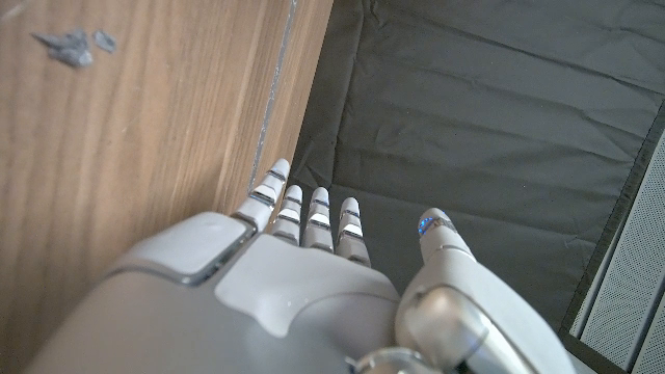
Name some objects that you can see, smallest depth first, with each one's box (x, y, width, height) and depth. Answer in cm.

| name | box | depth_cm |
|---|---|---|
| gray putty piece | [32, 29, 60, 39] | 7.8 |
| gray putty piece | [92, 29, 24, 24] | 8.6 |
| black fabric sheet | [291, 0, 374, 328] | 56.8 |

